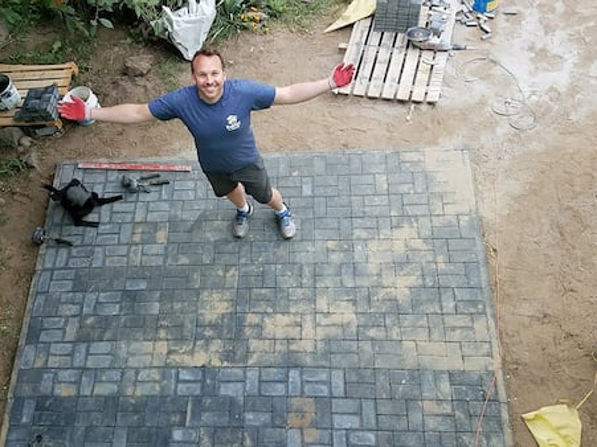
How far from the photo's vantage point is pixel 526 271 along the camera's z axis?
4924 millimetres

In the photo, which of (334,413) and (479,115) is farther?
(479,115)

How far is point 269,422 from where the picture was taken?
4284 mm

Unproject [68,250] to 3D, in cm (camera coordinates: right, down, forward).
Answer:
(-203, 24, 523)

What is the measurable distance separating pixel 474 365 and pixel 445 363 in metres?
0.21

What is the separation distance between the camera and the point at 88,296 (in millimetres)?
4946

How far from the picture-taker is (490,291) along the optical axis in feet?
15.7

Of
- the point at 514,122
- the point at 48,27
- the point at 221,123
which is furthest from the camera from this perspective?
the point at 48,27

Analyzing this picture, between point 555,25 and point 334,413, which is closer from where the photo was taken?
point 334,413

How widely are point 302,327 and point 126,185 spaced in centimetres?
217

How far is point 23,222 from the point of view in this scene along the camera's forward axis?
17.9 feet

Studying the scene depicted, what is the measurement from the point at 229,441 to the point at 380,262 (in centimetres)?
184

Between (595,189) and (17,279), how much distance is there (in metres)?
5.07

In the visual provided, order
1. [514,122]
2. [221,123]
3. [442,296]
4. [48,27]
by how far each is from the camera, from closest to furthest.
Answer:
[221,123] → [442,296] → [514,122] → [48,27]

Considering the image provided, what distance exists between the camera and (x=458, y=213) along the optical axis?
5.21 metres

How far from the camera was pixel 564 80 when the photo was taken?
6.23 metres

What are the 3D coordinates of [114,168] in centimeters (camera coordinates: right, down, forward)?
(-177, -53, 571)

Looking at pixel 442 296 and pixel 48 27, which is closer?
pixel 442 296

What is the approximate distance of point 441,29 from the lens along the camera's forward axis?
668 centimetres

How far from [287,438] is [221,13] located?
4874 millimetres

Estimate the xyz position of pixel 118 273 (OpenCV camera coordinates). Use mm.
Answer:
(-1534, 423, 5071)

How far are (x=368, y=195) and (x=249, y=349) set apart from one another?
176cm

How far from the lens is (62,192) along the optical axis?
17.6 feet
